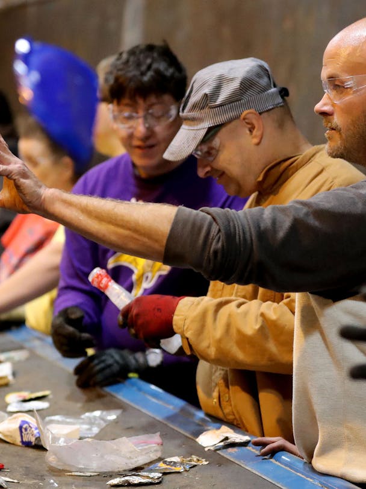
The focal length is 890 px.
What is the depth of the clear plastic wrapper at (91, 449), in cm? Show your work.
Edge pixels: (40, 436), (161, 456)
Physical span ≈ 35.9 cm
Span in the image = √((161 - 40)² + (456 - 436)²) = 123 px
Distance from the camera = focal length · physical span / span in the image = 890 · 35.9 / 123 = 259.8 cm
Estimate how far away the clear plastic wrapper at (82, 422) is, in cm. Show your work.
Edge pixels: (43, 421), (121, 411)
Physical span ≈ 26.8 cm
Span in the image = √((121 - 43)² + (421 - 411)²) = 79 px
Distance from the camera = focal length · physical span / span in the image = 890 · 26.8 / 79 = 301.9 cm
